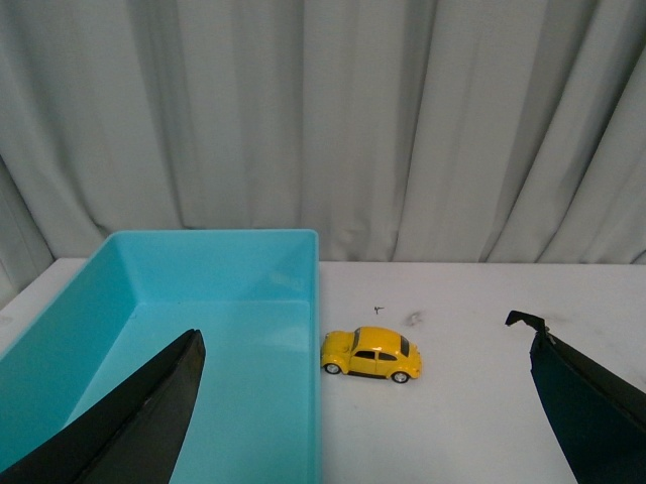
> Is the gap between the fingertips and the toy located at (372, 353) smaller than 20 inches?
Yes.
